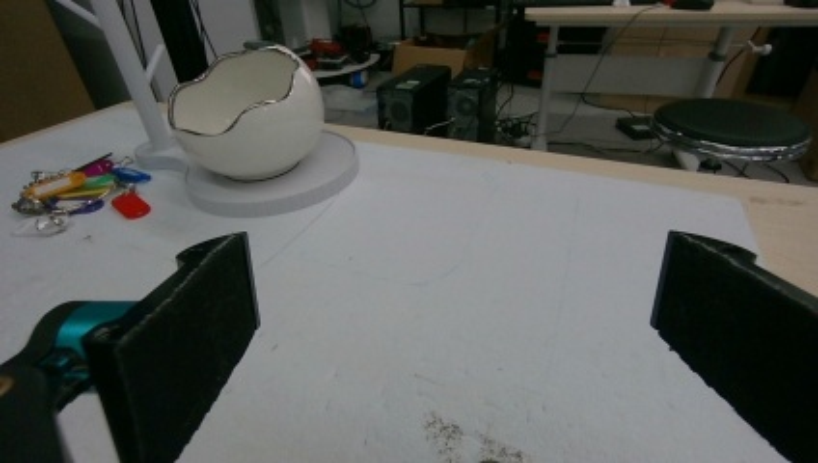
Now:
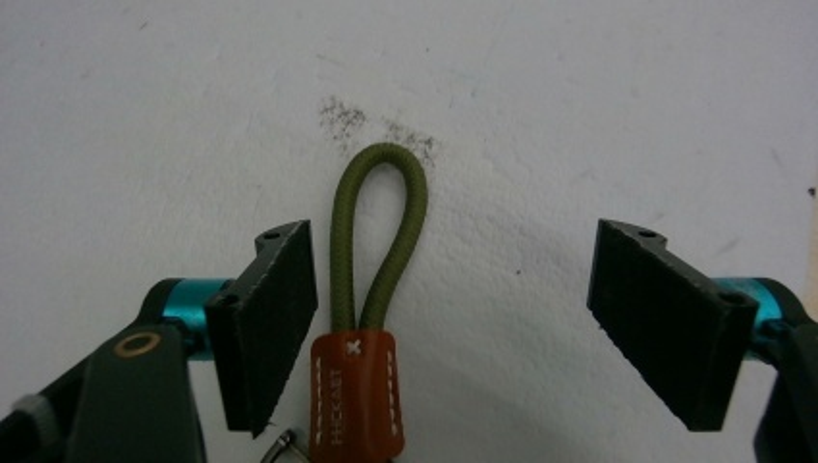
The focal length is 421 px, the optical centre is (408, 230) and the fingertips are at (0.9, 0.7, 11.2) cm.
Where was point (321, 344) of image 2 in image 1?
out of view
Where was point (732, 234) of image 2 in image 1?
out of view
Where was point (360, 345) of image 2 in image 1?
out of view
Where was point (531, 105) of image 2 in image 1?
[593, 418]
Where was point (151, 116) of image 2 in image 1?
[283, 430]
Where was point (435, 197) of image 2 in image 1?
out of view
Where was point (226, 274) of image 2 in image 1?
out of view
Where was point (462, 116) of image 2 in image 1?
[540, 430]
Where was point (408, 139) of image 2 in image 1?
[501, 453]
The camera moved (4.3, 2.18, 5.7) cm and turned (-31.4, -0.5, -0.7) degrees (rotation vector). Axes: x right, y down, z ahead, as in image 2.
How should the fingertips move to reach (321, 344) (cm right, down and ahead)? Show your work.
Match in image 1: out of view, so can't triangulate
Estimated depth ~ 11.7 cm
Right of the camera = (x - centre x) * depth / focal length = (321 - 408) * 11.7 / 421 = -2.4 cm
Down from the camera = (y - centre y) * depth / focal length = (344 - 230) * 11.7 / 421 = 3.2 cm
Offset = (right, down, depth) - fingertips = (-2.4, 3.2, 11.7) - (0.9, 0.7, 11.2) = (-3.3, 2.5, 0.5) cm
Between the fingers? no
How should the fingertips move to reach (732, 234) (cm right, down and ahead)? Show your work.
Match in image 1: out of view, so can't triangulate
Estimated depth ~ 13.6 cm
Right of the camera = (x - centre x) * depth / focal length = (732 - 408) * 13.6 / 421 = 10.5 cm
Down from the camera = (y - centre y) * depth / focal length = (234 - 230) * 13.6 / 421 = 0.1 cm
Offset = (right, down, depth) - fingertips = (10.5, 0.1, 13.6) - (0.9, 0.7, 11.2) = (9.6, -0.6, 2.4) cm
Between the fingers? no
